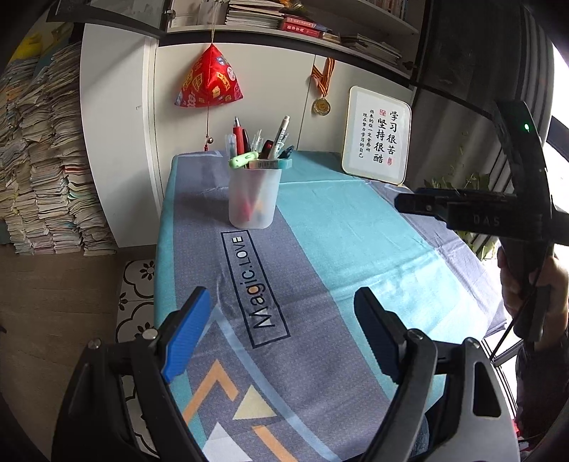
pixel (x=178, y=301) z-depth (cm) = 19.8
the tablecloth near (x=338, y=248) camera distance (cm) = 30.3
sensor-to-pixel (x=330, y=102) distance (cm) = 69.7
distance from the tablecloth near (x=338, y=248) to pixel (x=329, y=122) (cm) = 63.9
